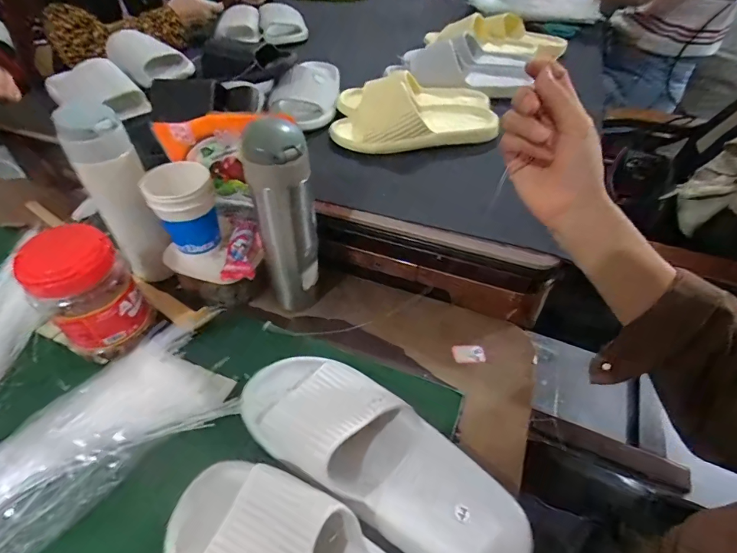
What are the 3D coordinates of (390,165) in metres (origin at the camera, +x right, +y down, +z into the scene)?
(0.031, -0.158, 0.569)

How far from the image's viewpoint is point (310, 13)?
55.42 inches

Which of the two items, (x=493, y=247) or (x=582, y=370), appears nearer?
(x=493, y=247)

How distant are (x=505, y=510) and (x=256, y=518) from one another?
204 mm

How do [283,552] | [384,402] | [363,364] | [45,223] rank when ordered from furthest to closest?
[45,223] → [363,364] → [384,402] → [283,552]

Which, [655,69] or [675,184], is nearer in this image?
[675,184]

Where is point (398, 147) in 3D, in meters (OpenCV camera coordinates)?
(0.044, -0.190, 0.594)

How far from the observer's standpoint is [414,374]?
45.1 centimetres

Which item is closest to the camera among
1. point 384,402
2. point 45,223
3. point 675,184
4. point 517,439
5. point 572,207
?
point 572,207

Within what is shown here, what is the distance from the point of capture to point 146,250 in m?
0.526

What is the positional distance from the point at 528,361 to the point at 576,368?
97.1cm

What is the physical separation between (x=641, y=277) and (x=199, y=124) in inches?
18.00

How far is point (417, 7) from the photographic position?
1073 mm

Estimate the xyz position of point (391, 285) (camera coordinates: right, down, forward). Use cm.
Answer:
(3.2, 1.3, 56.4)

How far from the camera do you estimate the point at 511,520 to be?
0.332 meters

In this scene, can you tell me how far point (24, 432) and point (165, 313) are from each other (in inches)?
7.21

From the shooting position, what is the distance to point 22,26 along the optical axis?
1007 millimetres

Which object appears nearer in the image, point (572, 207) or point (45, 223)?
point (572, 207)

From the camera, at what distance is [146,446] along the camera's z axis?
36.7cm

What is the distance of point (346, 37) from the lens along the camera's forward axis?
55.03 inches

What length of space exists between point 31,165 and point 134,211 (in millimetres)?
520

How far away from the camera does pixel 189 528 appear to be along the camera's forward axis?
1.022 ft

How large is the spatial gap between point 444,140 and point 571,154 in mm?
303
